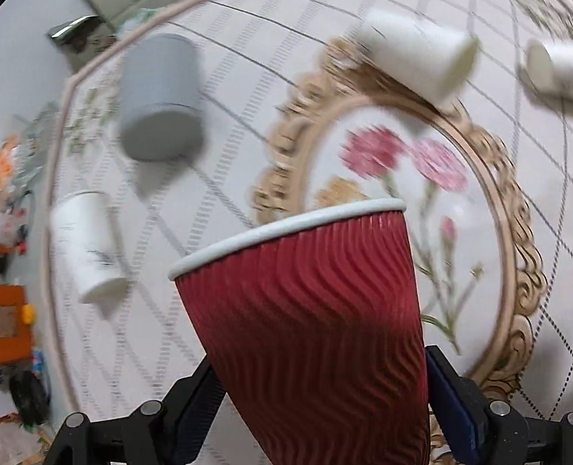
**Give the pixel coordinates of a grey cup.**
(161, 95)

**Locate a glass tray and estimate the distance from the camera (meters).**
I can't spot any glass tray.

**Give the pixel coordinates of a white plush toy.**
I can't find the white plush toy in this picture.

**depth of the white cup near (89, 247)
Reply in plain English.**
Approximately 0.220m.

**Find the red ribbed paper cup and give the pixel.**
(308, 351)

